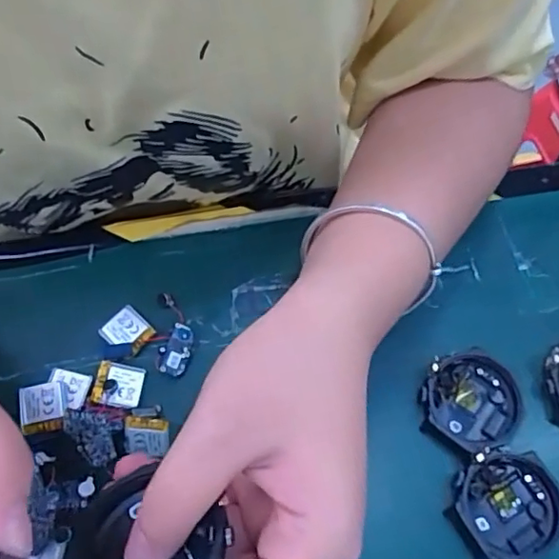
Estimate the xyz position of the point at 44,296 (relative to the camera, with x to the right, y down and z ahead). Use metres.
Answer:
(-0.130, 0.009, 0.316)

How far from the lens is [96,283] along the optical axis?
320 mm

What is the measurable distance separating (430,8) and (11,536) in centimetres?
25.7

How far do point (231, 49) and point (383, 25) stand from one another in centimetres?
8.6

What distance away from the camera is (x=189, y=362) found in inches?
12.00

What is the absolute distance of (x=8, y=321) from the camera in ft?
1.009

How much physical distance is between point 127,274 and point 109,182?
58 mm

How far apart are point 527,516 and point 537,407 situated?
57 mm

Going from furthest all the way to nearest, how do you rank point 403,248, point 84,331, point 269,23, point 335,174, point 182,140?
point 335,174 > point 84,331 > point 182,140 > point 403,248 > point 269,23

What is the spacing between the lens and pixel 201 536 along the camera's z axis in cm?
18.4

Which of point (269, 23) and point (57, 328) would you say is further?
point (57, 328)

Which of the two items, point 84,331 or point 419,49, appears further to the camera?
point 84,331

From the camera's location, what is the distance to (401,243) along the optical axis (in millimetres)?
246

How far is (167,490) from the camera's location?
178 millimetres

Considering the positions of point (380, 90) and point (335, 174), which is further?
point (335, 174)

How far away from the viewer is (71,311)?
31.3 cm

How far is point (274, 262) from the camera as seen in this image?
0.329 metres

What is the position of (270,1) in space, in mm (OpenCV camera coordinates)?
(-3, -106, 216)

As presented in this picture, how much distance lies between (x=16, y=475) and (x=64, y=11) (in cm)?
16.8

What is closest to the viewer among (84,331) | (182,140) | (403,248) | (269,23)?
(269,23)

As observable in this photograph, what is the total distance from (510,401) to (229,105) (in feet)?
0.675

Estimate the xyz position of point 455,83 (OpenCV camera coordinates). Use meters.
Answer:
(0.090, -0.101, 0.295)

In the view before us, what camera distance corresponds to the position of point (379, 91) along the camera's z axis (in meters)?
0.309
